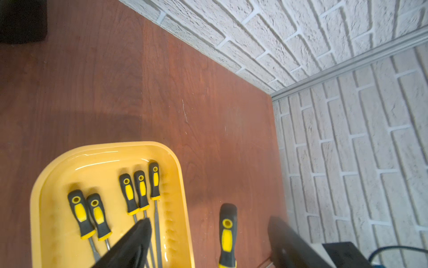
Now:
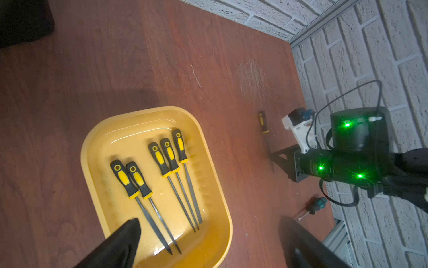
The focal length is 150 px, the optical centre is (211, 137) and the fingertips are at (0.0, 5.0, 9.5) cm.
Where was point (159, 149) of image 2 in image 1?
[131, 183]
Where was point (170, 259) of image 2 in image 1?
out of view
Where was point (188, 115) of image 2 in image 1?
[169, 152]
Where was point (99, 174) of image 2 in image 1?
[51, 205]
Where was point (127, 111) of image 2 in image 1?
[104, 139]
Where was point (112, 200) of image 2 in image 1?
[58, 239]
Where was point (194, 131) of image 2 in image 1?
[172, 168]
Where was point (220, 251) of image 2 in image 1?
out of view
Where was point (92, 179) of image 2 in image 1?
[39, 211]
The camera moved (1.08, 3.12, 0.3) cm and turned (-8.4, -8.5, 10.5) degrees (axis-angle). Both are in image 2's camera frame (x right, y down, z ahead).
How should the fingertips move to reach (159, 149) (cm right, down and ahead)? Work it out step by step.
In image 1: (131, 183)
Lens distortion: small, but non-square pixels can throw off triangulation
Depth by eye ≈ 26.8 cm
Right of the camera ≈ -9.1 cm
Down from the camera ≈ 2.1 cm
From the fingertips = (right, down, depth) − fingertips = (-9.1, 2.1, 26.8) − (0.0, 5.0, 9.5) = (-9.1, -2.9, 17.3) cm
If I closed now, would that point be between the fingertips? no
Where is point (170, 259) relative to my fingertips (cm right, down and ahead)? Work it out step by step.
In image 1: out of view, so can't triangulate
Depth by eye ≈ 24.8 cm
Right of the camera ≈ -6.8 cm
Down from the camera ≈ 19.1 cm
From the fingertips = (right, down, depth) − fingertips = (-6.8, 19.1, 24.8) − (0.0, 5.0, 9.5) = (-6.8, 14.1, 15.3) cm
If I closed now, would that point be between the fingertips? no
